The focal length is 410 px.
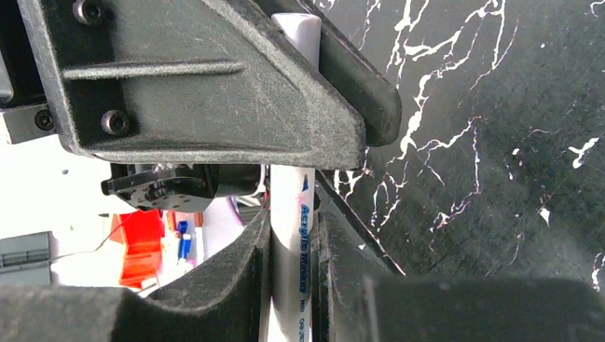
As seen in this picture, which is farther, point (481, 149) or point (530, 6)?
point (481, 149)

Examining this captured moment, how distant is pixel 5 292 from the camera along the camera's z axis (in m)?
0.034

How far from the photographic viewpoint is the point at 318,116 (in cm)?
9.0

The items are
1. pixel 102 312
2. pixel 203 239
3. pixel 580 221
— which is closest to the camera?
pixel 102 312

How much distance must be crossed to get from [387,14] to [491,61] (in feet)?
0.299

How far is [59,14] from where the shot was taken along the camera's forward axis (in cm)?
10.1

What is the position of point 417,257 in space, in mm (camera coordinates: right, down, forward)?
(76, 57, 263)

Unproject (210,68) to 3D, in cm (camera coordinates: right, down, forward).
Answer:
(-2.2, -2.4, 9.7)

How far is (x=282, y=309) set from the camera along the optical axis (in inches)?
4.79

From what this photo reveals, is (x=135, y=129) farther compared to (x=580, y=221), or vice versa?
(x=580, y=221)

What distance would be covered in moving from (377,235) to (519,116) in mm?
133

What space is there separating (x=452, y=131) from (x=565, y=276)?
0.096 metres

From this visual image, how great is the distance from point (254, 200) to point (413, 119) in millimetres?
247

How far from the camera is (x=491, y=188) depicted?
0.216 metres

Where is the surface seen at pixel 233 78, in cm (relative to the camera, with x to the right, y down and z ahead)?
(-1.6, -2.2, 9.7)

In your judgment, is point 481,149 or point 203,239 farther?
point 203,239

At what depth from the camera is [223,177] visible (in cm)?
38.3

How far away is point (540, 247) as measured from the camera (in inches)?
7.70

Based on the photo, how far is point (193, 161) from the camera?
107mm

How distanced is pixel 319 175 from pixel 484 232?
163 millimetres

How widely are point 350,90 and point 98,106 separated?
6.9 cm

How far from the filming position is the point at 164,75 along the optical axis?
0.107 meters

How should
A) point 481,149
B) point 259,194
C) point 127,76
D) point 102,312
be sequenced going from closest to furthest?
point 102,312
point 127,76
point 481,149
point 259,194
